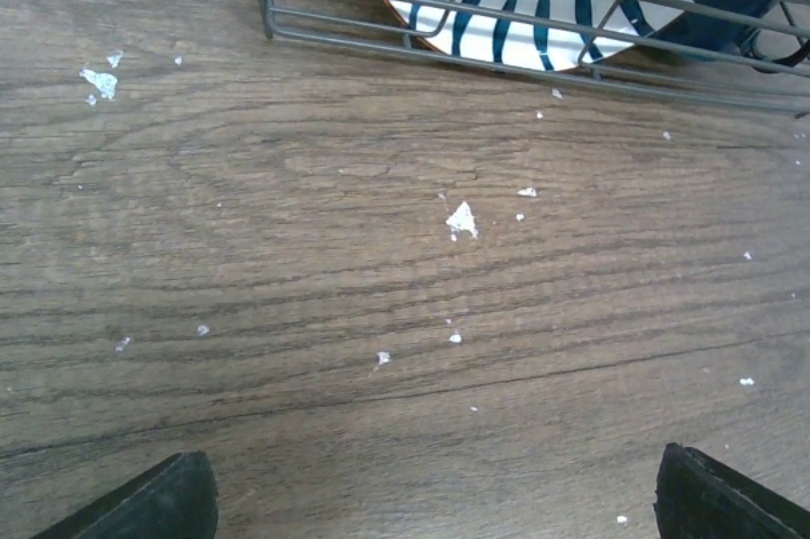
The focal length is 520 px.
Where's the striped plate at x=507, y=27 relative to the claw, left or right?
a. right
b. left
a. right
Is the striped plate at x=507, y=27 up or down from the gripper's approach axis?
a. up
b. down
a. up
